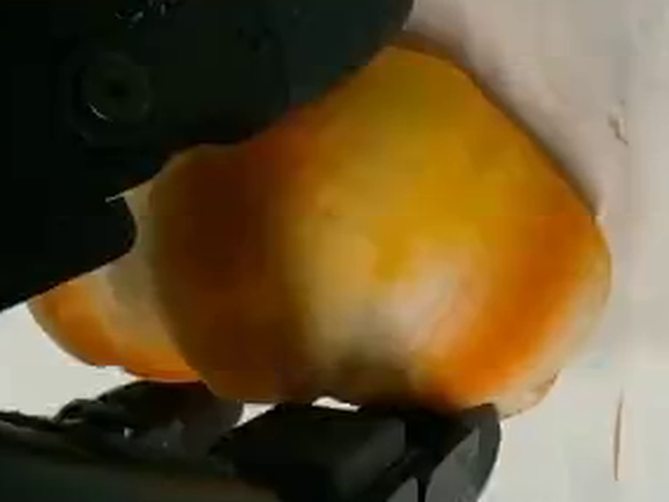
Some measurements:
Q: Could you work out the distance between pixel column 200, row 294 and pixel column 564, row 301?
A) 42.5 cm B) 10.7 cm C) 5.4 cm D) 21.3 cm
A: C
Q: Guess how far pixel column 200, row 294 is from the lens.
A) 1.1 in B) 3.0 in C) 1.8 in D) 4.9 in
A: D
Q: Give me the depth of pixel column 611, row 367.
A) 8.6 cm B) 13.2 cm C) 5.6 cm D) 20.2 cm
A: D
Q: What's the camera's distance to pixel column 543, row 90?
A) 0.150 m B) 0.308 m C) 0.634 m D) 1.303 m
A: A
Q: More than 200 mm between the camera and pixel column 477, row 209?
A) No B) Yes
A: A
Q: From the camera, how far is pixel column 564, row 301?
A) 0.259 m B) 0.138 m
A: B
